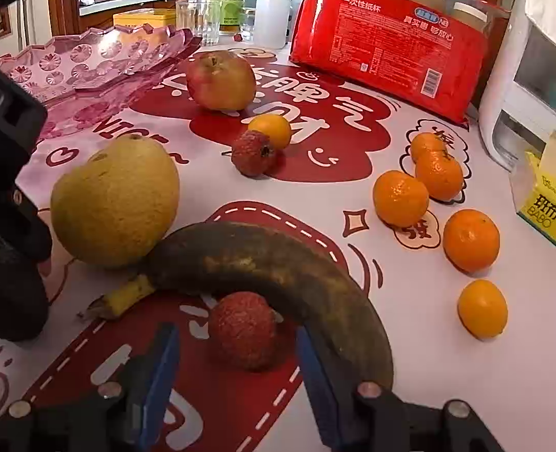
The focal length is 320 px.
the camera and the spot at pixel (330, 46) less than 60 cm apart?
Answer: Yep
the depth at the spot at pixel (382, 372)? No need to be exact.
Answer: 12 cm
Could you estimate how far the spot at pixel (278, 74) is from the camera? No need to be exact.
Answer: 41 cm
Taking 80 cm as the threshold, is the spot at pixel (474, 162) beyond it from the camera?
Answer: Nope
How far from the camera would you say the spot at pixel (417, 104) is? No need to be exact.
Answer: 43 cm
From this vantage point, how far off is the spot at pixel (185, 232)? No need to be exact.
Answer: 15 cm
